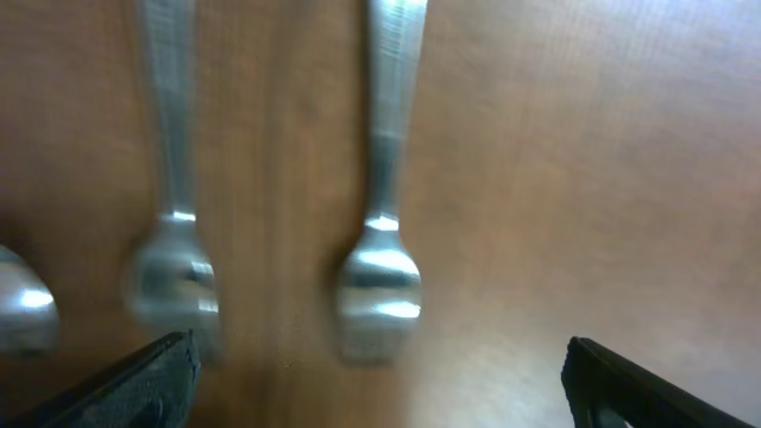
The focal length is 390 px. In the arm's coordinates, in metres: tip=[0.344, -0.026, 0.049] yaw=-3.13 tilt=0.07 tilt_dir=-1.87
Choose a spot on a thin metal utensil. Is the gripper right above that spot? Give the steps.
Thin metal utensil: at (378, 290)
Going straight down, the gripper lands at: (374, 248)
Error right in the picture ≈ 0.002 m
Error up in the picture ≈ -0.019 m
Picture right, in the arm's axes = (cos(yaw), sin(yaw)) = (cos(-3.13), sin(-3.13)) = (-1.000, -0.012)
Picture up, in the arm's axes = (-sin(yaw), cos(yaw)) = (0.012, -1.000)
Move = error right × picture right + error up × picture up = 0.002 × (-1.000, -0.012) + (-0.019) × (0.012, -1.000) = (-0.002, 0.019) m
Target = tip + move = (0.344, -0.026) + (-0.002, 0.019) = (0.342, -0.007) m
Distance to move = √((-0.002)² + 0.019²) = 0.019 m
Lined up (within 0.02 m)? 0.019 < 0.02, so yes
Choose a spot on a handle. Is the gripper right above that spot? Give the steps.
Handle: at (400, 55)
Going straight down, the gripper lands at: (374, 248)
Error right in the picture ≈ 0.009 m
Error up in the picture ≈ 0.070 m
Picture right, in the arm's axes = (cos(yaw), sin(yaw)) = (cos(-3.13), sin(-3.13)) = (-1.000, -0.012)
Picture up, in the arm's axes = (-sin(yaw), cos(yaw)) = (0.012, -1.000)
Move = error right × picture right + error up × picture up = 0.009 × (-1.000, -0.012) + 0.070 × (0.012, -1.000) = (-0.008, -0.070) m
Target = tip + move = (0.344, -0.026) + (-0.008, -0.070) = (0.336, -0.096) m
Distance to move = √((-0.008)² + (-0.070)²) = 0.070 m
Lined up (within 0.02 m)? 0.070 ≥ 0.02, so no
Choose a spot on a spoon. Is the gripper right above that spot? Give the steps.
Spoon: at (27, 304)
Going straight down, the gripper lands at: (374, 248)
Error right in the picture ≈ -0.132 m
Error up in the picture ≈ -0.019 m
Picture right, in the arm's axes = (cos(yaw), sin(yaw)) = (cos(-3.13), sin(-3.13)) = (-1.000, -0.012)
Picture up, in the arm's axes = (-sin(yaw), cos(yaw)) = (0.012, -1.000)
Move = error right × picture right + error up × picture up = -0.132 × (-1.000, -0.012) + (-0.019) × (0.012, -1.000) = (0.132, 0.021) m
Target = tip + move = (0.344, -0.026) + (0.132, 0.021) = (0.476, -0.005) m
Distance to move = √(0.132² + 0.021²) = 0.134 m
Lined up (within 0.02 m)? 0.134 ≥ 0.02, so no
